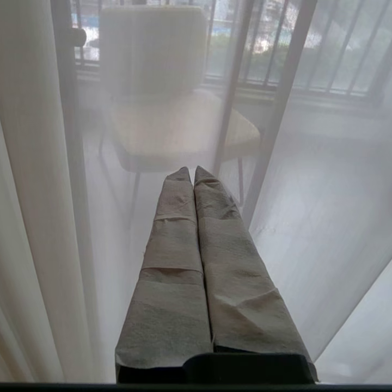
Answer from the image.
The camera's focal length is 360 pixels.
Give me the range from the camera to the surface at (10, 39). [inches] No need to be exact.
~11 in.
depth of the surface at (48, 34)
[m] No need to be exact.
~0.30 m.
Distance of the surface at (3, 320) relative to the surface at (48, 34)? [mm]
~519 mm.
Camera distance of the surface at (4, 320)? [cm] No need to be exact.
~60 cm.
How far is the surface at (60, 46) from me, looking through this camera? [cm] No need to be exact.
~31 cm.
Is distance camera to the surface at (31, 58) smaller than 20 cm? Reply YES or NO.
NO.
